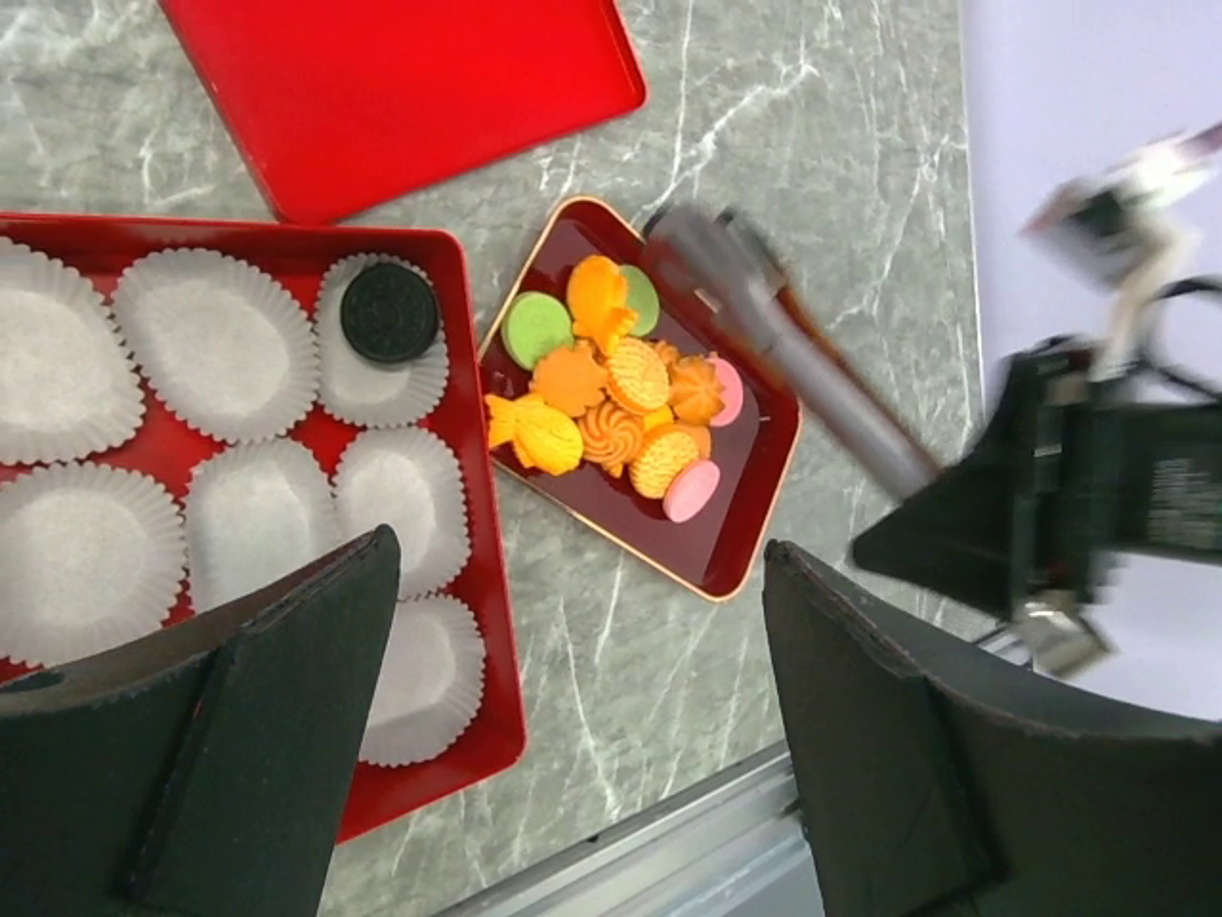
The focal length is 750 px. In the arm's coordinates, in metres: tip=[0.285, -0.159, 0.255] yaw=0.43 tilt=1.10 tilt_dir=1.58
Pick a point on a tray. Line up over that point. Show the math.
Tray: pixel (100, 247)
Where the gripper would land: (284, 527)
Gap right in the image ≈ -0.071 m
Gap up in the image ≈ 0.104 m
Image right, in the arm's axes = (cos(yaw), sin(yaw)) = (cos(0.43), sin(0.43)) = (0.909, 0.417)
Image up, in the arm's axes = (-sin(yaw), cos(yaw)) = (-0.417, 0.909)
Move = gap right · image right + gap up · image up = -0.071 · (0.909, 0.417) + 0.104 · (-0.417, 0.909) = (-0.108, 0.065) m
New position = tip + move = (0.285, -0.159) + (-0.108, 0.065) = (0.177, -0.094) m
Distance to move = √((-0.108)² + 0.065²) = 0.126 m
Lined up to begin with (within 0.02 m)? 0.126 ≥ 0.02, so no
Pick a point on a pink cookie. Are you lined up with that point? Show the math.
Pink cookie: pixel (694, 488)
Where the gripper would land: (284, 527)
Gap right in the image ≈ 0.244 m
Gap up in the image ≈ 0.023 m
Image right, in the arm's axes = (cos(yaw), sin(yaw)) = (cos(0.43), sin(0.43)) = (0.909, 0.417)
Image up, in the arm's axes = (-sin(yaw), cos(yaw)) = (-0.417, 0.909)
Move = gap right · image right + gap up · image up = 0.244 · (0.909, 0.417) + 0.023 · (-0.417, 0.909) = (0.212, 0.123) m
New position = tip + move = (0.285, -0.159) + (0.212, 0.123) = (0.497, -0.036) m
Distance to move = √(0.212² + 0.123²) = 0.245 m
Lined up (within 0.02 m)? 0.245 ≥ 0.02, so no
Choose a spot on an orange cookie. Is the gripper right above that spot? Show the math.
Orange cookie: pixel (569, 381)
Where the gripper would land: (284, 527)
Gap right in the image ≈ 0.145 m
Gap up in the image ≈ 0.080 m
Image right, in the arm's axes = (cos(yaw), sin(yaw)) = (cos(0.43), sin(0.43)) = (0.909, 0.417)
Image up, in the arm's axes = (-sin(yaw), cos(yaw)) = (-0.417, 0.909)
Move = gap right · image right + gap up · image up = 0.145 · (0.909, 0.417) + 0.080 · (-0.417, 0.909) = (0.098, 0.133) m
New position = tip + move = (0.285, -0.159) + (0.098, 0.133) = (0.383, -0.026) m
Distance to move = √(0.098² + 0.133²) = 0.165 m
Lined up (within 0.02 m)? 0.165 ≥ 0.02, so no
